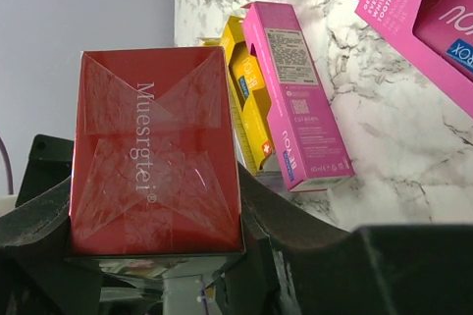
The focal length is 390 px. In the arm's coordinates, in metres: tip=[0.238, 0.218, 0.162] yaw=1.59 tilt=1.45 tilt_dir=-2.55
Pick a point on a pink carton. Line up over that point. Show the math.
Pink carton: at (313, 159)
Going straight down, the gripper lands at: (470, 153)
Error right in the picture ≈ -0.089 m
Error up in the picture ≈ -0.003 m
Picture right, in the arm's axes = (cos(yaw), sin(yaw)) = (cos(1.59), sin(1.59)) = (-0.019, 1.000)
Picture up, in the arm's axes = (-sin(yaw), cos(yaw)) = (-1.000, -0.019)
Move = error right * picture right + error up * picture up = -0.089 * (-0.019, 1.000) + (-0.003) * (-1.000, -0.019) = (0.005, -0.089) m
Goal = tip + move = (0.238, 0.218) + (0.005, -0.089) = (0.243, 0.129) m
Distance to move = sqrt(0.005^2 + (-0.089)^2) = 0.089 m
Lined up already (within 0.02 m)? 0.089 >= 0.02, so no
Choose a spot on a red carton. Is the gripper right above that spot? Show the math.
Red carton: at (154, 191)
Going straight down, the gripper lands at: (470, 153)
Error right in the picture ≈ 0.054 m (measured parallel to the ground, though from here the point appears left of the landing spot)
Error up in the picture ≈ -0.007 m
Picture right, in the arm's axes = (cos(yaw), sin(yaw)) = (cos(1.59), sin(1.59)) = (-0.019, 1.000)
Picture up, in the arm's axes = (-sin(yaw), cos(yaw)) = (-1.000, -0.019)
Move = error right * picture right + error up * picture up = 0.054 * (-0.019, 1.000) + (-0.007) * (-1.000, -0.019) = (0.006, 0.054) m
Goal = tip + move = (0.238, 0.218) + (0.006, 0.054) = (0.244, 0.272) m
Distance to move = sqrt(0.006^2 + 0.054^2) = 0.054 m
Lined up (within 0.02 m)? 0.054 >= 0.02, so no
